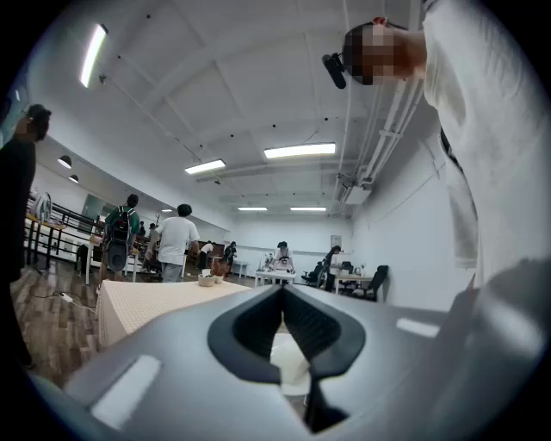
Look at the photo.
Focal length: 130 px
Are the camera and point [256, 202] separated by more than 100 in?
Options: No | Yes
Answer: Yes
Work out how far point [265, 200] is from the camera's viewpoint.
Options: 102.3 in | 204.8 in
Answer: 204.8 in
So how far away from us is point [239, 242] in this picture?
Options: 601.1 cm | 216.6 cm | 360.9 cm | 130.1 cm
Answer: 601.1 cm
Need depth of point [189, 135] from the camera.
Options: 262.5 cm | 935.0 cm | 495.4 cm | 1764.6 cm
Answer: 262.5 cm
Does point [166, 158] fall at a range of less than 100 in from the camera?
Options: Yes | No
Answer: No
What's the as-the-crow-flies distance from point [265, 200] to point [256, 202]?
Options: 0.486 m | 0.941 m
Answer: 0.486 m
